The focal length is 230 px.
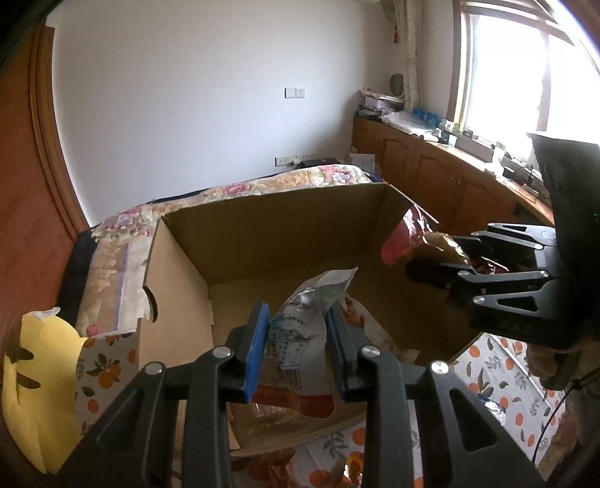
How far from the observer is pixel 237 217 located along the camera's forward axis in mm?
262

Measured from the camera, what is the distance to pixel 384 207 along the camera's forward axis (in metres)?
0.32

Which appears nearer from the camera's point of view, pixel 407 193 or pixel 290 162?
pixel 407 193

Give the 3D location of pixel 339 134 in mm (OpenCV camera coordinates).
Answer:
(382, -1061, 1939)

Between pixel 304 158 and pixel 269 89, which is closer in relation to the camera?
pixel 269 89

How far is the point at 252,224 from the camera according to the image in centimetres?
27.3

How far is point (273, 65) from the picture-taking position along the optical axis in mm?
1338

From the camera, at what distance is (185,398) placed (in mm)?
61

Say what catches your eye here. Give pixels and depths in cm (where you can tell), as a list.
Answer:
- bedspread [499,364]
- silver snack packet [300,330]: 10.3 cm

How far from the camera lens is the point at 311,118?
1.74m

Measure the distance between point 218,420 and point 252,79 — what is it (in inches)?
74.48

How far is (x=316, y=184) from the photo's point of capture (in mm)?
1129

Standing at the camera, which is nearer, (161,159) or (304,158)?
(161,159)

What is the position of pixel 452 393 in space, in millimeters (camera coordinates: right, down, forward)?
(50, 47, 51)

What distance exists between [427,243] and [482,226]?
1.34 m

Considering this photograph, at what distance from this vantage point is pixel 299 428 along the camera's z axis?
0.571 ft

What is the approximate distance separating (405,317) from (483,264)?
15.4 cm

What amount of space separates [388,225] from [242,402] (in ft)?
1.00
